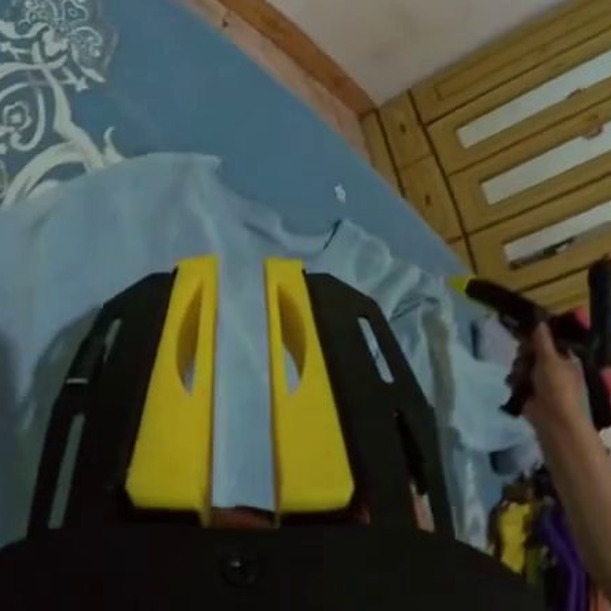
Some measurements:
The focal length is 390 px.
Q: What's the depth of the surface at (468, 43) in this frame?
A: 172.6 cm
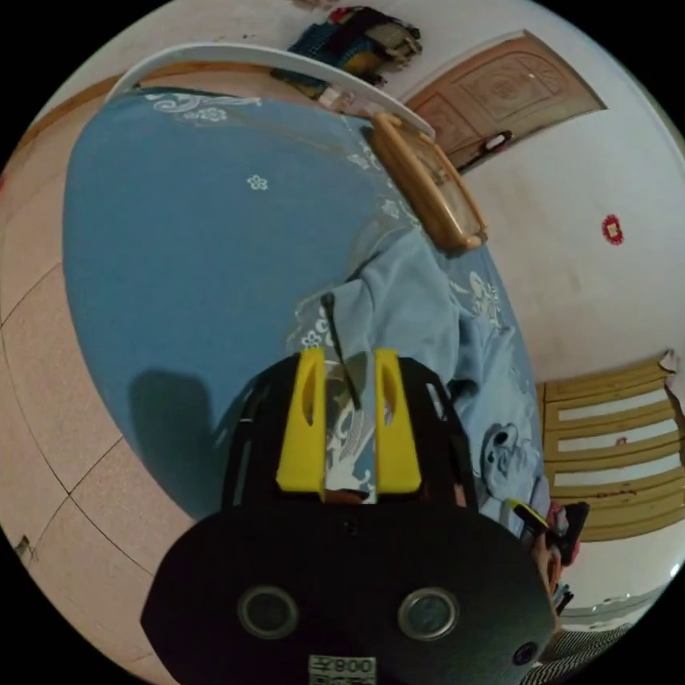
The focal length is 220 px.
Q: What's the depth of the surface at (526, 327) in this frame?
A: 174.2 cm
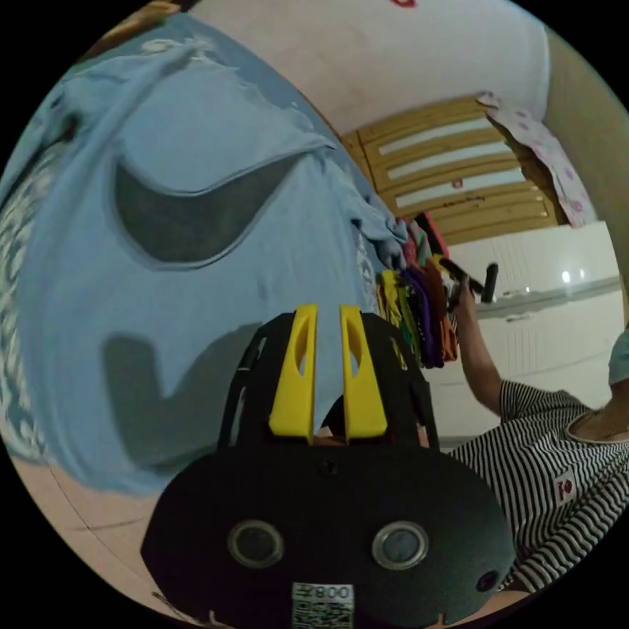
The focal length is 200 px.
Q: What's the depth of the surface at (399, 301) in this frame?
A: 68.1 cm
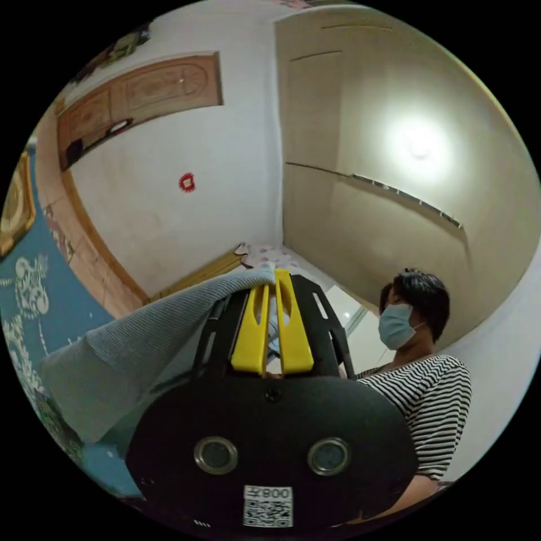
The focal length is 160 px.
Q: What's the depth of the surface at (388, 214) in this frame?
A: 146.1 cm
